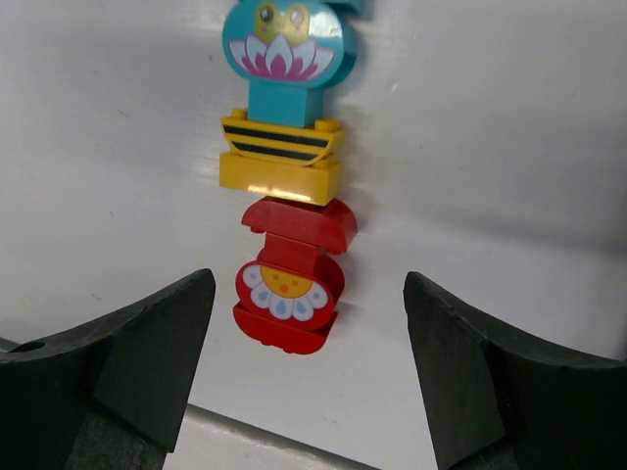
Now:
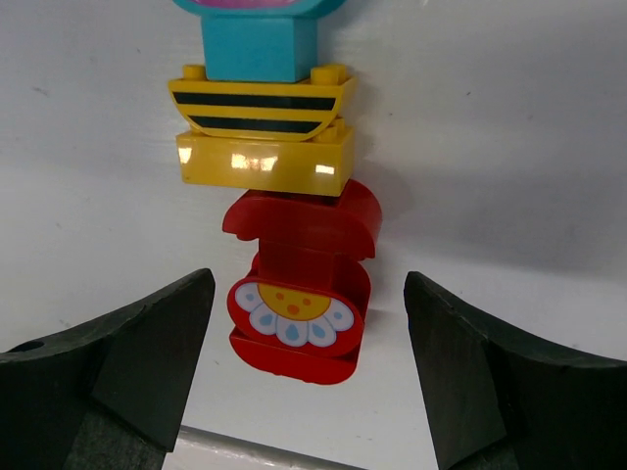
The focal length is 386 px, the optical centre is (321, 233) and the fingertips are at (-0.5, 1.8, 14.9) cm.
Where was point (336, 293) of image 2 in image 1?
[316, 277]
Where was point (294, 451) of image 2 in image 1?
[269, 431]
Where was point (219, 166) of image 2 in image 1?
[246, 178]
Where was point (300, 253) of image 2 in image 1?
[294, 245]
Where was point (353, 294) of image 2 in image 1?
[329, 280]
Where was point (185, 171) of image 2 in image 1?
[222, 178]
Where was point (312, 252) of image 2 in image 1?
[302, 244]
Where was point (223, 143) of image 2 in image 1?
[252, 162]
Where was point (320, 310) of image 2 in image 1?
[304, 291]
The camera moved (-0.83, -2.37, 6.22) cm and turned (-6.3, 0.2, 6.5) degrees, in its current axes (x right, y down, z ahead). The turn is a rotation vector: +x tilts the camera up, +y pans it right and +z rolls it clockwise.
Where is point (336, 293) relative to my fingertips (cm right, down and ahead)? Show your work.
In image 1: (316, 277)
Lens distortion: small
With the camera's turn undone = (316, 277) rotated by (6.3, -0.2, -6.5) degrees = (317, 235)
Disparity in y = 235 − 293 = -58 px
Pixels from centre = 235 − 233 = 2 px
Depth = (focal length × move down − pixels from centre × move ahead) / disparity = (386 × (-2.37) − 2 × 6.22) / (-58) = (-914.82 − 12.44) / (-58) = -927.26 / (-58) = 16.0 cm
Right of the camera = (x − centre x) × depth / focal length = (336 − 321) × 16.0 / 386 = 0.6 cm
Down from the camera = (y − centre y) × depth / focal length = (293 − 233) × 16.0 / 386 = 2.5 cm
From the fingertips = (right, down, depth) − fingertips = (0.6, 2.5, 16.0) − (-0.5, 1.8, 14.9) = (1.1, 0.7, 1.1) cm
If I closed now, would that point be between the fingertips? maybe
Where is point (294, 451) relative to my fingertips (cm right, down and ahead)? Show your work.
In image 1: (269, 431)
Lens distortion: small
With the camera's turn undone = (269, 431) rotated by (6.3, -0.2, -6.5) degrees = (290, 385)
Disparity in y = 385 − 451 = -66 px
Pixels from centre = 385 − 233 = 152 px
Depth = (focal length × move down − pixels from centre × move ahead) / disparity = (386 × (-2.37) − 152 × 6.22) / (-66) = (-914.82 − 945.44) / (-66) = -1860.26 / (-66) = 28.2 cm
Right of the camera ≈ -2.0 cm
Down from the camera ≈ 16.2 cm
From the fingertips = (right, down, depth) − fingertips = (-2.0, 16.2, 28.2) − (-0.5, 1.8, 14.9) = (-1.5, 14.4, 13.3) cm
If I closed now, would that point be between the fingertips? no
